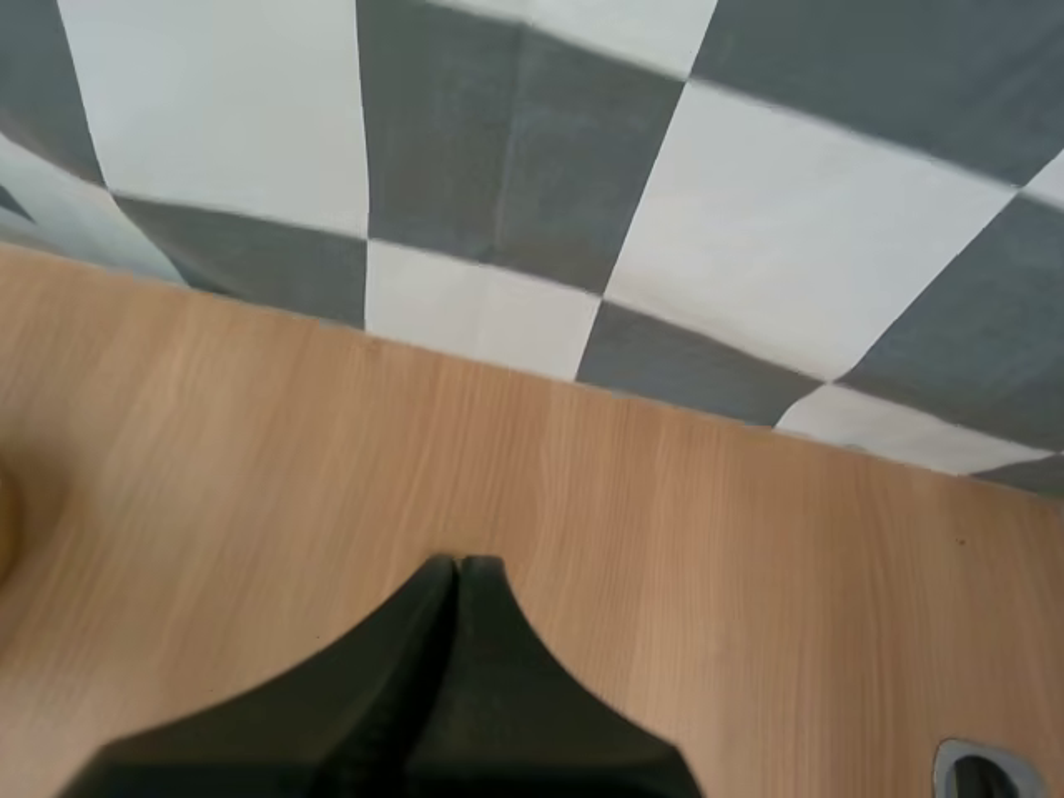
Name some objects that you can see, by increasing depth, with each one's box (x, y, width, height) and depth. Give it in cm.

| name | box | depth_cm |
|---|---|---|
| checkered cloth | [0, 0, 1064, 495] | 32.4 |
| yellow round object | [0, 469, 18, 113] | 36.1 |

